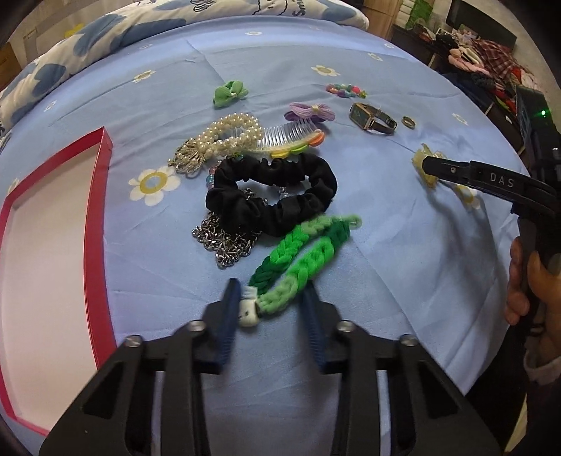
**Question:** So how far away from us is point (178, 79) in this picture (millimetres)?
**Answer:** About 252 millimetres.

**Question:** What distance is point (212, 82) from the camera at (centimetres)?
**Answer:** About 24.5 centimetres.

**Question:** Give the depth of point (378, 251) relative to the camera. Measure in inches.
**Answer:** About 5.4 inches.

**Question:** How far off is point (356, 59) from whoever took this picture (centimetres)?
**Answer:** About 36.2 centimetres.

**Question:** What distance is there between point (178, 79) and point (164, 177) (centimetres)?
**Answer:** About 21.5 centimetres.

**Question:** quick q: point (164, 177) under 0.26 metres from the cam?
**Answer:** Yes.

